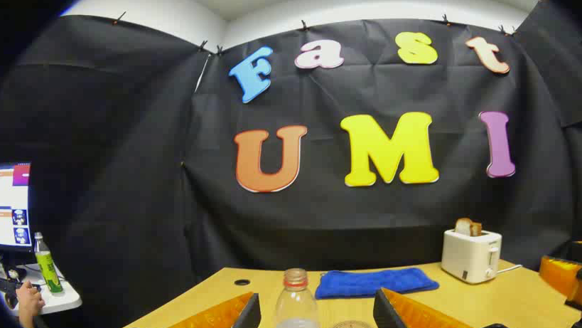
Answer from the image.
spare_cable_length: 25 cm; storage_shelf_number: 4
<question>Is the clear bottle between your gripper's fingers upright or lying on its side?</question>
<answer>Upright</answer>
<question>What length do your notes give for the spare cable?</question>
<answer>The spare cable is listed as 25 cm long.</answer>
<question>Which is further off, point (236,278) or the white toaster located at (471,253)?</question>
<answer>point (236,278)</answer>
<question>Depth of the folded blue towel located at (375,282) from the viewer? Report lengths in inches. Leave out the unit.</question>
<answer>18.9</answer>
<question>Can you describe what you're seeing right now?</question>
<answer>I see a wooden table with a bottle, a blue cloth and a toaster on it, in front of a black backdrop with big colourful letters, and a person's hand near a screen at the left.</answer>
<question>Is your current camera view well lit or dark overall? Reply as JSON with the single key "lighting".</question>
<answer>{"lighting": "well lit"}</answer>
